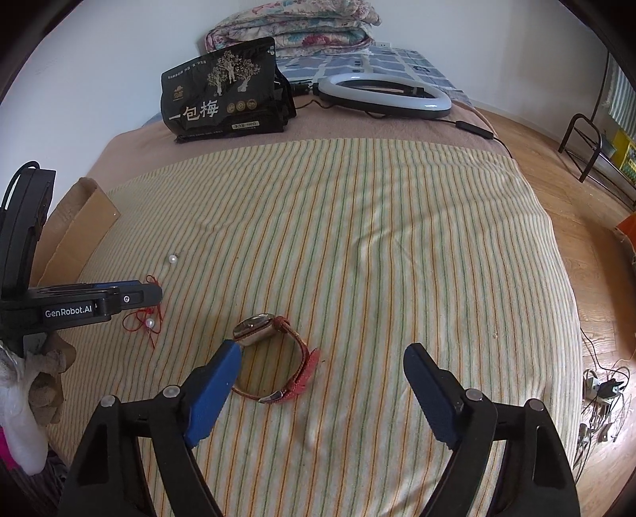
Q: Estimate depth: the spot at pixel (x=166, y=361). Use cm.
A: ~16.3 cm
Q: Estimate depth: the wristwatch located at (x=274, y=353). Use cm.
A: ~16.2 cm
Q: Estimate depth: the spot at pixel (x=282, y=470). Use cm.
A: ~12.2 cm
Q: Estimate depth: the spot at pixel (x=252, y=445). Use cm.
A: ~13.2 cm
Q: Estimate depth: the spot at pixel (x=332, y=348). Use cm.
A: ~16.0 cm
